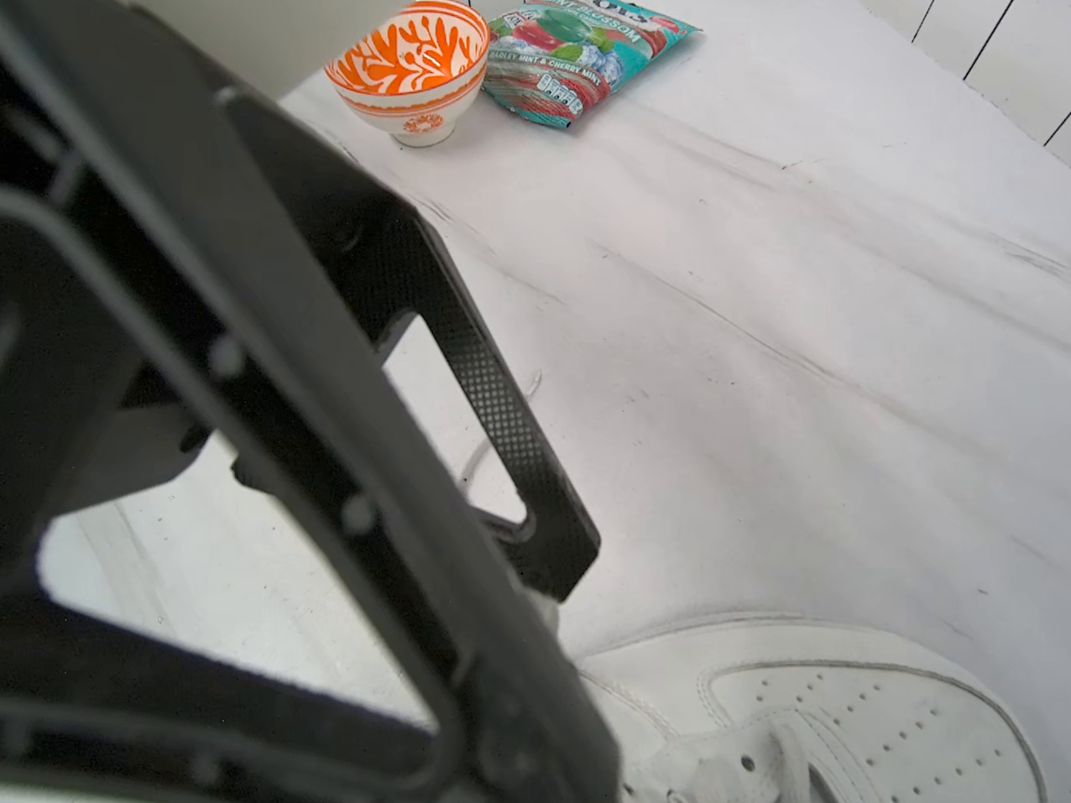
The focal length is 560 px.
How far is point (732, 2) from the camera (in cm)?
49.2
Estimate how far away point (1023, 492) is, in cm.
26.2
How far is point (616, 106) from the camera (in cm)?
42.7
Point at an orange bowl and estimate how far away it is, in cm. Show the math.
Position in the image: (404, 57)
Edges: (362, 119), (488, 27)
Apparent span = √((488 - 362)² + (119 - 27)²) = 156 px
Real span ≈ 10.9 cm
Distance from the camera = focal length × real span / apparent span = 560 × 10.9 / 156 = 39.1 cm
